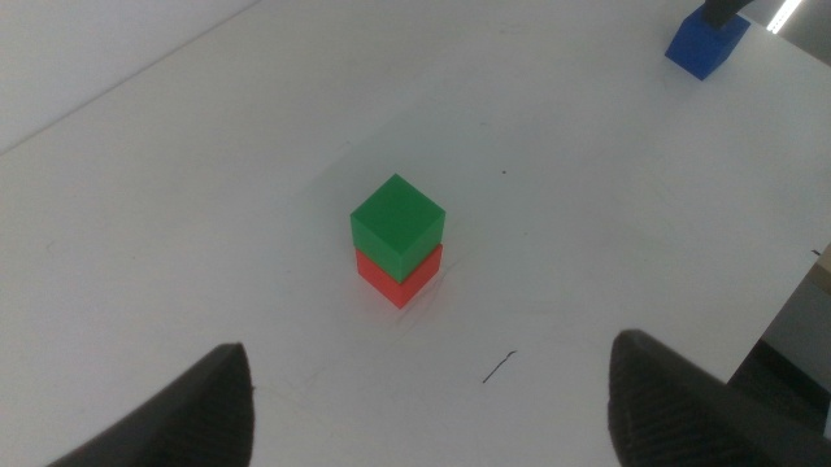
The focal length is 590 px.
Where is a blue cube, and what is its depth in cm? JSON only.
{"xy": [703, 46], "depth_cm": 58.9}
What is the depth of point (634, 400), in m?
0.106
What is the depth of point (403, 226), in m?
0.411
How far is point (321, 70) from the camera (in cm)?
65.6
